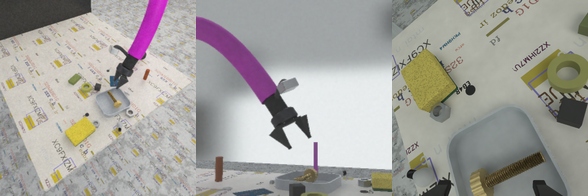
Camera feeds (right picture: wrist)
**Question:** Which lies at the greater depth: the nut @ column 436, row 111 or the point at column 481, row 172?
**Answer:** The nut @ column 436, row 111

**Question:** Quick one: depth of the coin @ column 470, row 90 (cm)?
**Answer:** 30.3 cm

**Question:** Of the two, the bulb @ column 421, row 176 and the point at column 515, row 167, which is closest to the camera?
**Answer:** The point at column 515, row 167

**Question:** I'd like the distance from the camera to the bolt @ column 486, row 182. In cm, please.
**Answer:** 21.3 cm

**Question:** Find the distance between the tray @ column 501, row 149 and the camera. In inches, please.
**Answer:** 9.7 in

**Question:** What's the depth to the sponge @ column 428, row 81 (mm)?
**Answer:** 307 mm

